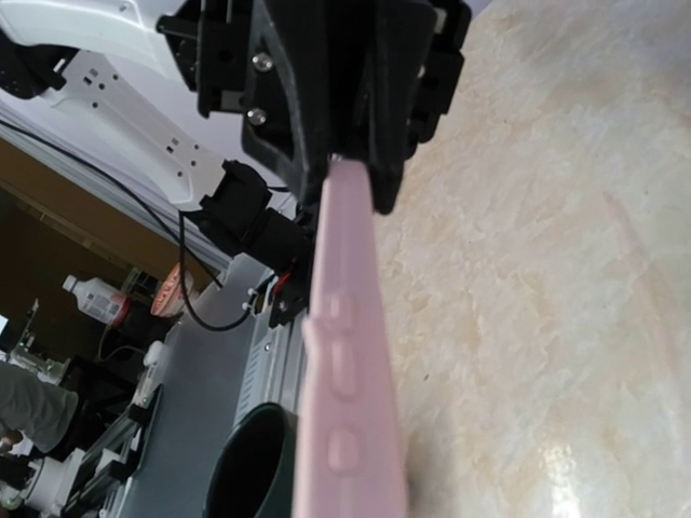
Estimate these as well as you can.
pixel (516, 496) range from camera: 24.3 centimeters
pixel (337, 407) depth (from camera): 6.6 centimeters
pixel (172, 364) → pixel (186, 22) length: 71.6 centimeters
